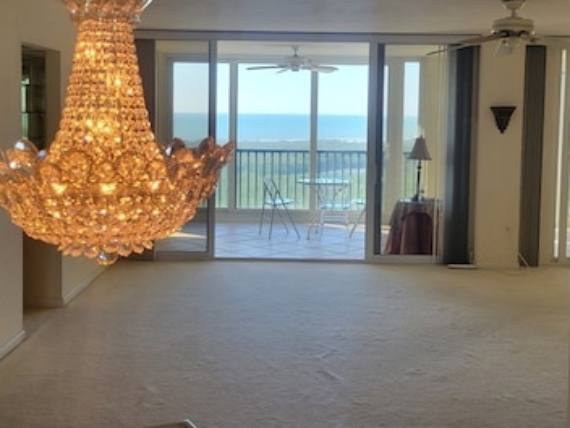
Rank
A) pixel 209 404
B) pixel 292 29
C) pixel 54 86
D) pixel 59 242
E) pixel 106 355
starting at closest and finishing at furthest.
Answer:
pixel 59 242, pixel 209 404, pixel 106 355, pixel 54 86, pixel 292 29

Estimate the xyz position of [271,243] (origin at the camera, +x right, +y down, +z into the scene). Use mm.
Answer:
(-157, 345, 8431)

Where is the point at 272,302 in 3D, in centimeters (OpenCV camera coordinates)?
(-10, 71, 585)

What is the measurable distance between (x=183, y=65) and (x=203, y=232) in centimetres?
171

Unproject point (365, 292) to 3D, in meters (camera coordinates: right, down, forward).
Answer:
(0.69, 0.67, 6.18)

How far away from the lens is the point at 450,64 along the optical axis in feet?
23.4

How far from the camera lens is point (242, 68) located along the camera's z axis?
31.4 feet

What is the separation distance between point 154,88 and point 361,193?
153 inches

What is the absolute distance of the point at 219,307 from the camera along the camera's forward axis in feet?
18.6

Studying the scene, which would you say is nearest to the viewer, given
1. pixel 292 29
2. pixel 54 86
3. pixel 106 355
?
pixel 106 355

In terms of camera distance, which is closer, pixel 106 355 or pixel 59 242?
pixel 59 242

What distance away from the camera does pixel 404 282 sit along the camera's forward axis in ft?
21.4

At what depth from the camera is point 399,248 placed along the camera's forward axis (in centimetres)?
742

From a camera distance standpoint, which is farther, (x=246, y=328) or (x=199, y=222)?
(x=199, y=222)

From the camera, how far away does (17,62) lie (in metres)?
4.60

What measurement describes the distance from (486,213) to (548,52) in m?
1.71

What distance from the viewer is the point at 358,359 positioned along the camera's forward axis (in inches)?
178

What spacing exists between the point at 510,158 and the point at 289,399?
419 centimetres

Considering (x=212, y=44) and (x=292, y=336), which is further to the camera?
(x=212, y=44)

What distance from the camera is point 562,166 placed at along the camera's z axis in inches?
280

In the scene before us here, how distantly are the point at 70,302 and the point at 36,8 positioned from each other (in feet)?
7.40

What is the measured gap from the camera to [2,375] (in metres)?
4.20

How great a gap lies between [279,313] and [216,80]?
279 cm
